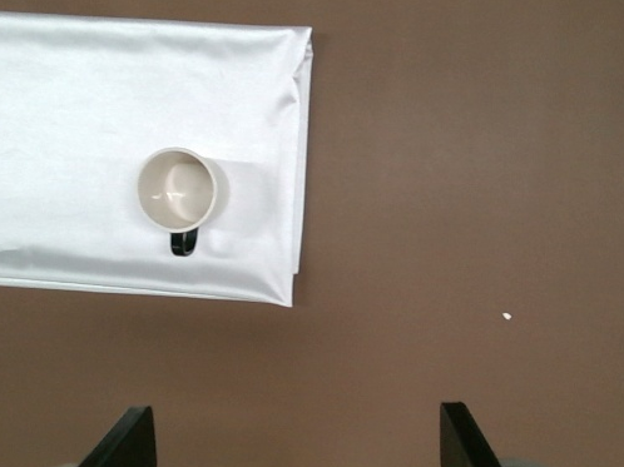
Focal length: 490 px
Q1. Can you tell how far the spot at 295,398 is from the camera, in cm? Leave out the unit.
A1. 64.6

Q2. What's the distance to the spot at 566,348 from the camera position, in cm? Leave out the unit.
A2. 62.0

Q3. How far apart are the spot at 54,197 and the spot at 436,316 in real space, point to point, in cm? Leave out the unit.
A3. 52.1

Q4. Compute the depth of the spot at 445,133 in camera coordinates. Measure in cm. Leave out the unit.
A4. 61.1

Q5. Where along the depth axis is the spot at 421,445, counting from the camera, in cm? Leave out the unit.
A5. 64.1

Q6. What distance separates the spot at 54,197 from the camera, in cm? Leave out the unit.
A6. 63.9

